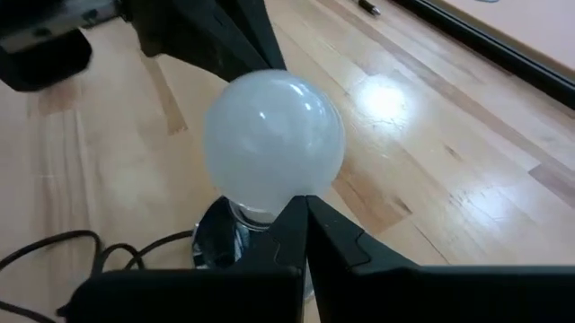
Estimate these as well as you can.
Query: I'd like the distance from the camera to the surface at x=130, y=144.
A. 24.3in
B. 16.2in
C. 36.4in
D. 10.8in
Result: D. 10.8in
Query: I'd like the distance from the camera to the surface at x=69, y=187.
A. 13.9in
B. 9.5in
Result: B. 9.5in
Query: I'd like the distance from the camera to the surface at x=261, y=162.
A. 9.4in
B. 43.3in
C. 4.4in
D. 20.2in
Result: C. 4.4in
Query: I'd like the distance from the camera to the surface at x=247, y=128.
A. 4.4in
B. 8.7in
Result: A. 4.4in
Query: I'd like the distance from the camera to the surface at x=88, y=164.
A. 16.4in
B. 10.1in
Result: B. 10.1in
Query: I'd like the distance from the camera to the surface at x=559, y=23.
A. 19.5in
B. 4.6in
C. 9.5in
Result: A. 19.5in
